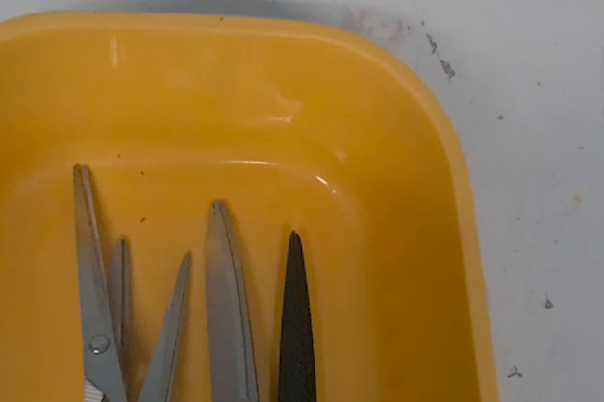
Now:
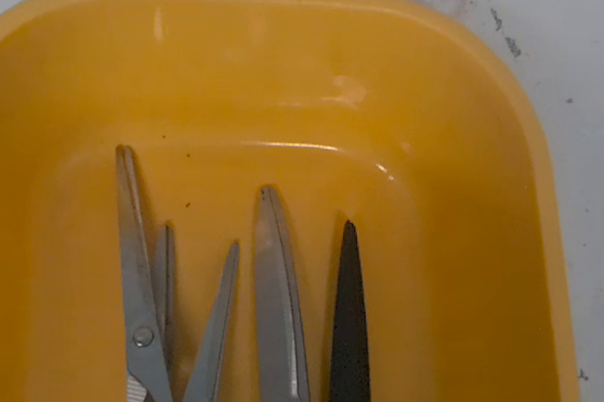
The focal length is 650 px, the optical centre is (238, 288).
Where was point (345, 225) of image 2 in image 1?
[291, 236]
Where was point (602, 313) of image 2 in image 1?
[533, 313]
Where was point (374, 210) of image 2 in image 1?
[318, 221]
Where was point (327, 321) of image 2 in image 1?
[276, 327]
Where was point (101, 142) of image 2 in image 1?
[59, 162]
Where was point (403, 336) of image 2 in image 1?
[347, 339]
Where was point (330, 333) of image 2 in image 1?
[278, 337]
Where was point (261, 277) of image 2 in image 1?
[212, 286]
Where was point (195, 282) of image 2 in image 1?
[150, 292]
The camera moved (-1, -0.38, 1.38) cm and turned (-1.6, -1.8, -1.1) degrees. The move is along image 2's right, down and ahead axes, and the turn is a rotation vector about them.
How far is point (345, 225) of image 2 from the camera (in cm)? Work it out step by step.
Match in image 1: (291, 236)
Lens distortion: small
Without the rotation = (291, 236) rotated by (1.6, 1.8, 1.1) degrees = (313, 219)
Disparity in x = 313 - 345 = -32 px
Pixels from centre = 313 - 238 = 75 px
Depth = (focal length * move right - pixels from centre * move ahead) / disparity = (650 * (-1) - 75 * 1.38) / (-32) = (-650 - 103.5) / (-32) = -753.5 / (-32) = 23.5 cm
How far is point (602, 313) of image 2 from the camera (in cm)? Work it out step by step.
Match in image 1: (533, 313)
Lens distortion: small
Without the rotation = (533, 313) rotated by (1.6, 1.8, 1.1) degrees = (557, 301)
Disparity in x = 557 - 602 = -45 px
Pixels from centre = 557 - 238 = 319 px
Depth = (focal length * move right - pixels from centre * move ahead) / disparity = (650 * (-1) - 319 * 1.38) / (-45) = (-650 - 440.22) / (-45) = -1090.22 / (-45) = 24.2 cm
